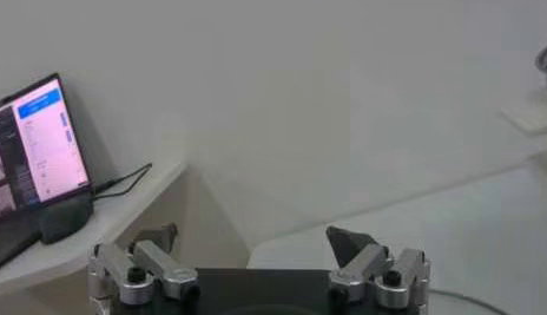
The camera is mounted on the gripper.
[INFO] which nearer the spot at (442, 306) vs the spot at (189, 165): The spot at (442, 306)
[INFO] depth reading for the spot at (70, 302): 35.5 inches
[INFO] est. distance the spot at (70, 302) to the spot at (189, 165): 19.1 inches
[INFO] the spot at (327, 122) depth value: 26.8 inches
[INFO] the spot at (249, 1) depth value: 25.1 inches
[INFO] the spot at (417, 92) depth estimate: 25.3 inches
